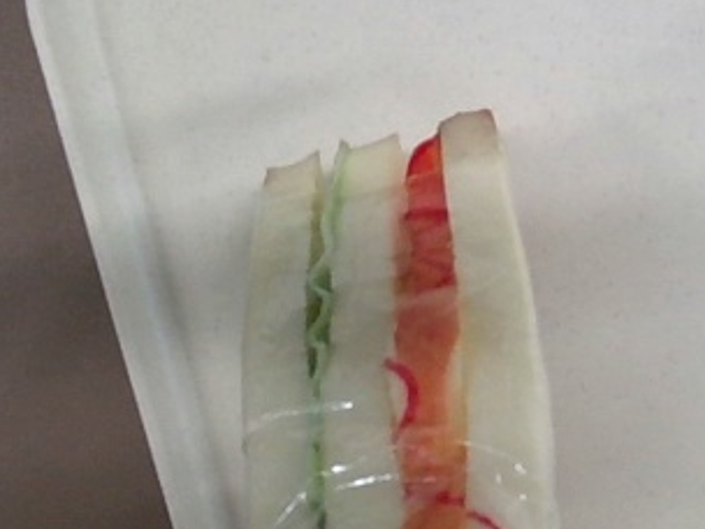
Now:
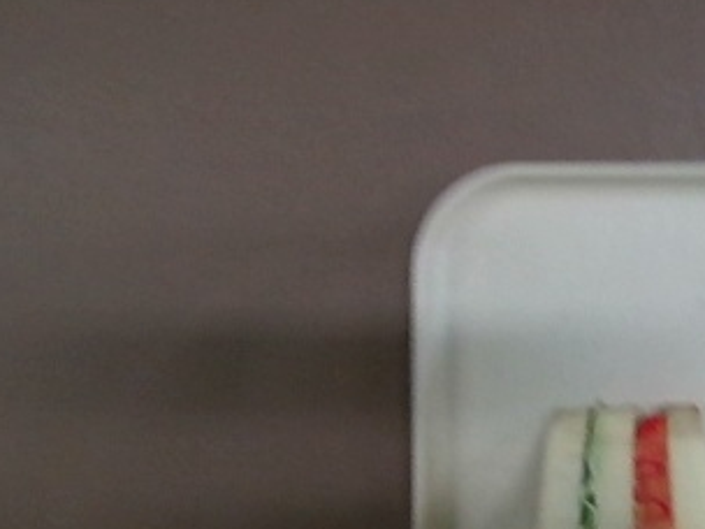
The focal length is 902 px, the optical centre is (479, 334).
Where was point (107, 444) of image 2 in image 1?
out of view
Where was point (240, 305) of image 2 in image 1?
out of view
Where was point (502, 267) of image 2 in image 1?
[163, 7]
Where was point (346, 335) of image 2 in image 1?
out of view
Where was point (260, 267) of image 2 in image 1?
out of view
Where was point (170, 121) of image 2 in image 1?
out of view
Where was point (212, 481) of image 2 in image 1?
out of view
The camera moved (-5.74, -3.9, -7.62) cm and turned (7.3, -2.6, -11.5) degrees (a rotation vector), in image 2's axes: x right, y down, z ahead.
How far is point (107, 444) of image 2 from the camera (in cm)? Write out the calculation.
Match in image 1: out of view, so can't triangulate
Depth by eye ≈ 32.4 cm
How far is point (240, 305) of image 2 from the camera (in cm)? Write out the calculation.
Match in image 1: out of view, so can't triangulate
Depth by eye ≈ 31.2 cm
